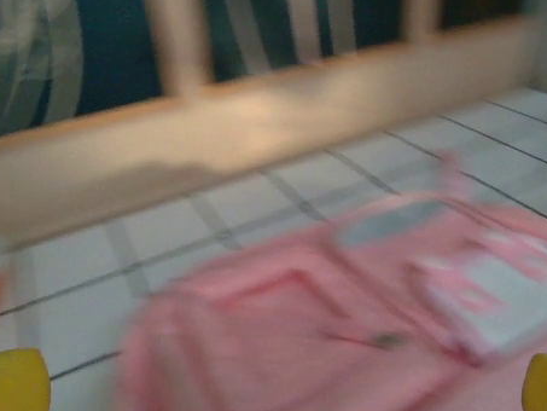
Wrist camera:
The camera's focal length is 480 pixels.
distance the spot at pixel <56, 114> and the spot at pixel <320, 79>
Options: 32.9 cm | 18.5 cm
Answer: 32.9 cm
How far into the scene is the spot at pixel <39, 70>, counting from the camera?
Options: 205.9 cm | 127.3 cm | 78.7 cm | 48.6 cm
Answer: 48.6 cm
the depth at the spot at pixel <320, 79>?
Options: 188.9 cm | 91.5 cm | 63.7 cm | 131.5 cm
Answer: 63.7 cm
